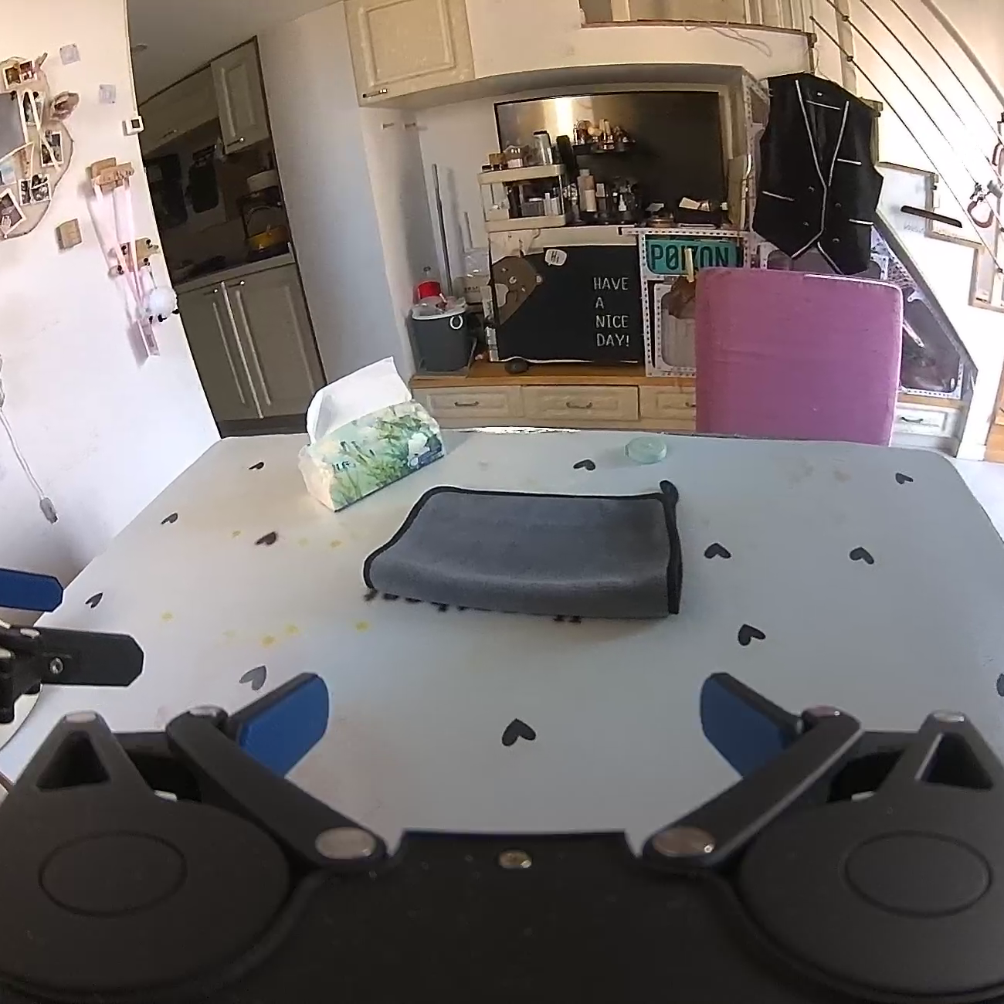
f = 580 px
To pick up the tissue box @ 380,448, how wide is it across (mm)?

92

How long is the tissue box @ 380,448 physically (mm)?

182

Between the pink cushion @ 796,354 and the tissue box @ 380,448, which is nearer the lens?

tissue box

